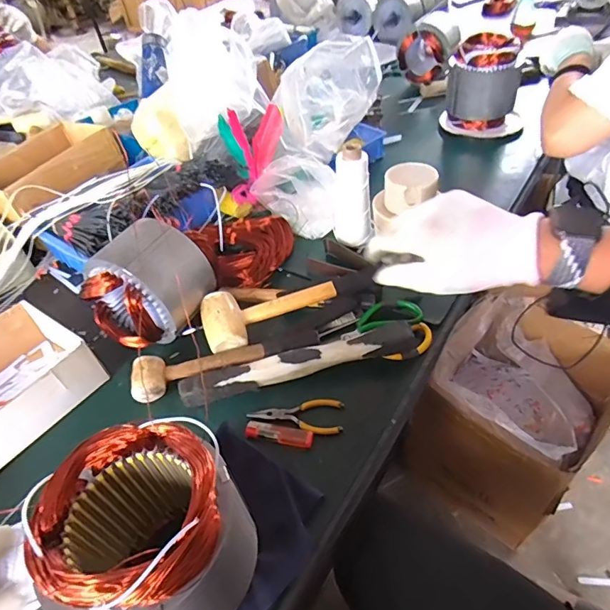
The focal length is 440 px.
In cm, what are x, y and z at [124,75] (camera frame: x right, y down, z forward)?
(-72.9, -92.3, 186.4)

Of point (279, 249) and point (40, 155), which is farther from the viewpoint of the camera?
point (40, 155)

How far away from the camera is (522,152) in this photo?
3.332ft

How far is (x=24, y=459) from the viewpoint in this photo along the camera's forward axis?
572 millimetres

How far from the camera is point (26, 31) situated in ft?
5.66

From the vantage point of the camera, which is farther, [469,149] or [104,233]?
[469,149]

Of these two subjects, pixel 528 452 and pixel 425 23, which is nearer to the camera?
pixel 528 452

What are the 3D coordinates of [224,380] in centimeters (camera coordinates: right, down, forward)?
(-10.8, 10.3, 58.8)

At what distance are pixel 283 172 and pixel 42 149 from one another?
21.88 inches

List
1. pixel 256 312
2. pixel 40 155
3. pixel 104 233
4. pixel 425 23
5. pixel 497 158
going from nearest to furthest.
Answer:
pixel 256 312, pixel 104 233, pixel 40 155, pixel 497 158, pixel 425 23

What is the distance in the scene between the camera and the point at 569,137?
0.81 meters

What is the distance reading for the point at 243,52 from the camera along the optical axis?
96.6cm

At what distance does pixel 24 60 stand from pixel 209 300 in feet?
4.26

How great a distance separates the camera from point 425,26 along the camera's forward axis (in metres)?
1.32

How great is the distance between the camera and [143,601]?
293 millimetres

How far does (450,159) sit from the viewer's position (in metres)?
1.17

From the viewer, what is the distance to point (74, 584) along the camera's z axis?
0.29 metres

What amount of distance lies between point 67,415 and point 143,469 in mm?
280

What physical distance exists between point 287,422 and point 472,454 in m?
0.60

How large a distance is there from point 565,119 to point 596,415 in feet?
2.30

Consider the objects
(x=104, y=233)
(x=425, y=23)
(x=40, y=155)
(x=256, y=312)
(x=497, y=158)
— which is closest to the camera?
(x=256, y=312)

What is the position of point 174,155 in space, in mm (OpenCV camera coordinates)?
(-286, -326, 996)

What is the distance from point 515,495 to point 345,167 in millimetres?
792
